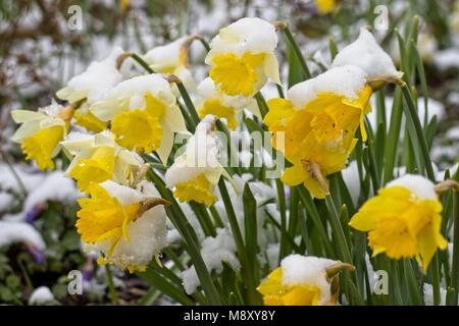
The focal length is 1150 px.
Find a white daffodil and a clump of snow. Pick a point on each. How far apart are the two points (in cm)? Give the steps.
White daffodil: at (142, 114), depth ≈ 91.7 cm
Clump of snow: at (138, 228), depth ≈ 87.1 cm
Difference in the image plane ≈ 8.9 cm
Depth difference = 91.7 - 87.1 = 4.6 cm
Total distance = sqrt(difference in the image plane^2 + depth difference^2) = sqrt(8.9^2 + 4.6^2) = 10.0 cm
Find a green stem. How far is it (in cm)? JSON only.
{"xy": [240, 246], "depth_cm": 103.9}
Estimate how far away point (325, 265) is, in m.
0.832
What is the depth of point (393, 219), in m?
0.773
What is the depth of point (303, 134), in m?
0.879
